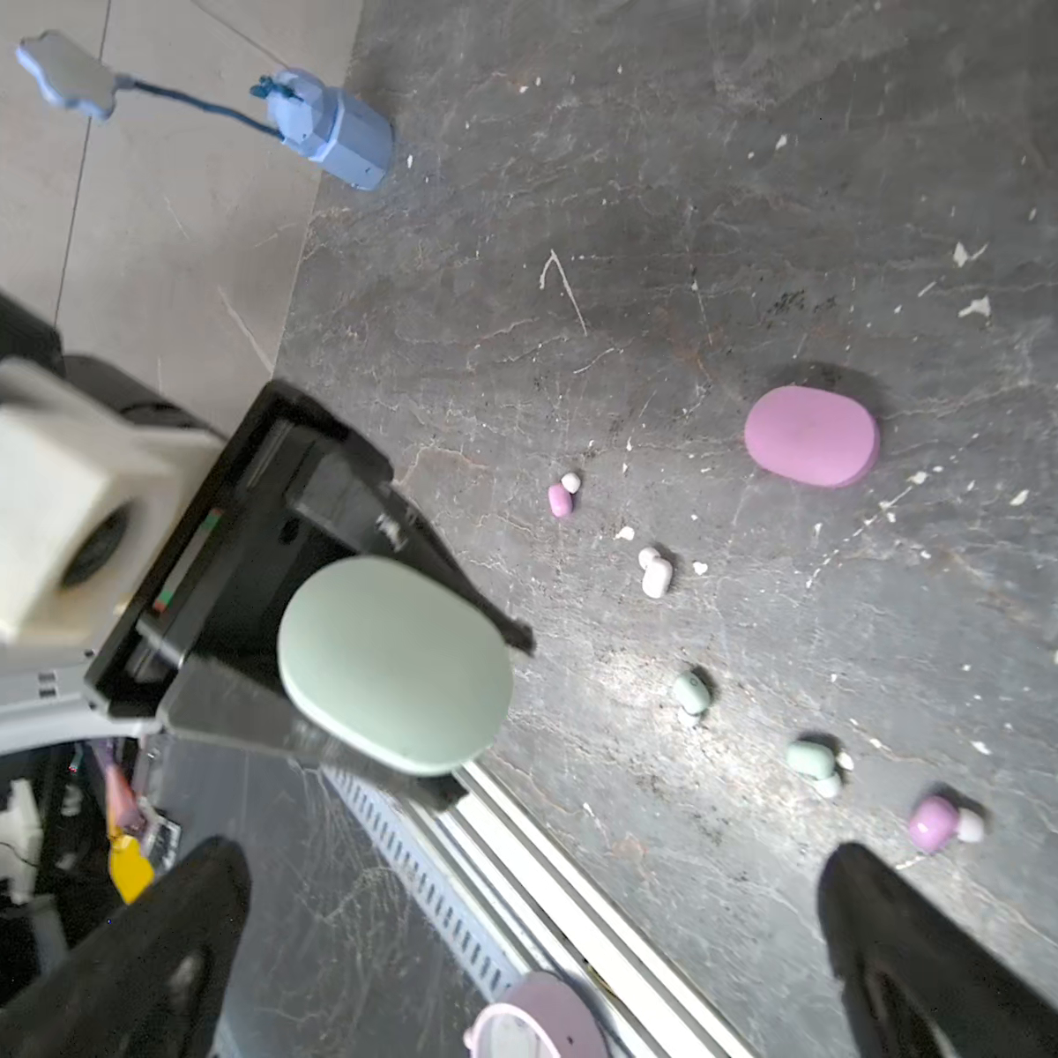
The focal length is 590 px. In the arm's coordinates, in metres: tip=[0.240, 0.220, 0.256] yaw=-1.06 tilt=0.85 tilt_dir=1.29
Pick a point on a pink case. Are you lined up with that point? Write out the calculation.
Pink case: at (810, 435)
Where the gripper would land, going straight down: (849, 681)
Error right in the image: about -0.005 m
Error up in the image: about 0.109 m
Image right, in the arm's axes = (cos(yaw), sin(yaw)) = (cos(-1.06), sin(-1.06)) = (0.489, -0.872)
Image up, in the arm's axes = (-sin(yaw), cos(yaw)) = (0.872, 0.489)
Move = error right * image right + error up * image up = -0.005 * (0.489, -0.872) + 0.109 * (0.872, 0.489) = (0.093, 0.058) m
New position = tip + move = (0.240, 0.220) + (0.093, 0.058) = (0.333, 0.278) m
Length of the move = sqrt(0.093^2 + 0.058^2) = 0.110 m
Lined up (within 0.02 m)? 0.110 >= 0.02, so no
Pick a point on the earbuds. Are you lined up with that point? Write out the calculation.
Earbuds: at (691, 690)
Where the gripper would land, going straight down: (849, 681)
Error right in the image: about -0.076 m
Error up in the image: about -0.009 m
Image right, in the arm's axes = (cos(yaw), sin(yaw)) = (cos(-1.06), sin(-1.06)) = (0.489, -0.872)
Image up, in the arm's axes = (-sin(yaw), cos(yaw)) = (0.872, 0.489)
Move = error right * image right + error up * image up = -0.076 * (0.489, -0.872) + (-0.009) * (0.872, 0.489) = (-0.045, 0.062) m
New position = tip + move = (0.240, 0.220) + (-0.045, 0.062) = (0.195, 0.282) m
Length of the move = sqrt((-0.045)^2 + 0.062^2) = 0.077 m
Lined up (within 0.02 m)? 0.077 >= 0.02, so no
